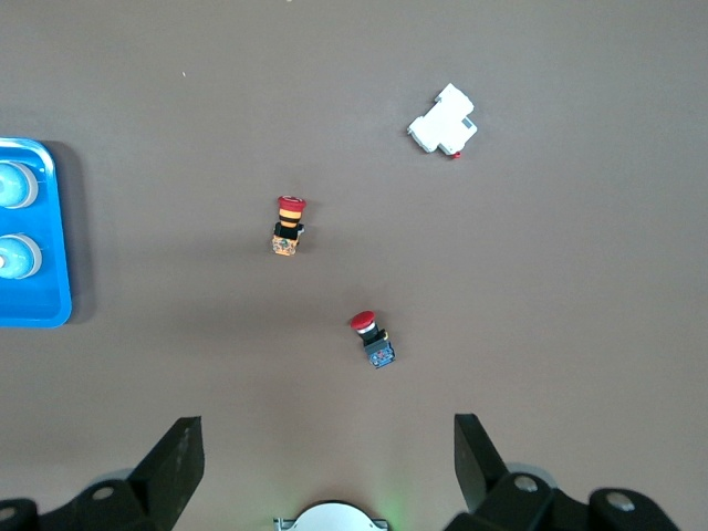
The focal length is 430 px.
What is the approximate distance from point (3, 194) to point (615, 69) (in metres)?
0.818

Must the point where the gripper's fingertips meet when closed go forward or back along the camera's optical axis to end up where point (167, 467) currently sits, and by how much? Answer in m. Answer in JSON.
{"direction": "back", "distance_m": 0.043}

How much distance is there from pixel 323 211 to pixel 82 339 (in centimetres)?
41.9

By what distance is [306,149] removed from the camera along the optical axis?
580 mm

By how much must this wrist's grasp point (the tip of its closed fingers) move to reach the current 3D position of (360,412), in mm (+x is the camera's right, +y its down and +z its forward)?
(16, 165, 499)

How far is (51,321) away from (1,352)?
129mm

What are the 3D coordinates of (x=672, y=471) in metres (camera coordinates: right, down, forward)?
(0.502, 0.326, 0.675)

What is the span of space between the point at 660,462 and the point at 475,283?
0.428 metres

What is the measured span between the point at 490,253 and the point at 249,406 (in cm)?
43.2

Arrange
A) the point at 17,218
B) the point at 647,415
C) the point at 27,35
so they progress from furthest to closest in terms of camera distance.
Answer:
the point at 647,415 > the point at 17,218 > the point at 27,35

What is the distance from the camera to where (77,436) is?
68.3 centimetres

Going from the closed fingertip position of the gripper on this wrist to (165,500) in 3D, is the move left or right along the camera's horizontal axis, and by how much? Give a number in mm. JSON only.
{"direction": "left", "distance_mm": 43}

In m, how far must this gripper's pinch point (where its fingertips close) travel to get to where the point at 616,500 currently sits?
0.098

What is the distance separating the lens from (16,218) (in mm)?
606

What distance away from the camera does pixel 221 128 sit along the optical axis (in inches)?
22.69

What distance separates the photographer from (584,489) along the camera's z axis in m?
0.686

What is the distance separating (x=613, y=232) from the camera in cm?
59.5

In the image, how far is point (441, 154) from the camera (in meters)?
0.577

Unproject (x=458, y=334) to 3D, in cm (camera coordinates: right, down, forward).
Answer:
(15.0, 10.0, 63.3)

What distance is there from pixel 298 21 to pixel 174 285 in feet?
1.315

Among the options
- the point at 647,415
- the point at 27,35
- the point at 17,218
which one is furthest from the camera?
the point at 647,415

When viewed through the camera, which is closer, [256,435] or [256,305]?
[256,305]

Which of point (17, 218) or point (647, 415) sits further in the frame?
point (647, 415)

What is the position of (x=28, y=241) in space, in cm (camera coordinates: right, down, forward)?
(-46.3, -3.6, 59.7)

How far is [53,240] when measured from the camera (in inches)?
22.84

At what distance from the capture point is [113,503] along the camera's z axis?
0.099m

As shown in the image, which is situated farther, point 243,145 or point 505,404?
point 505,404
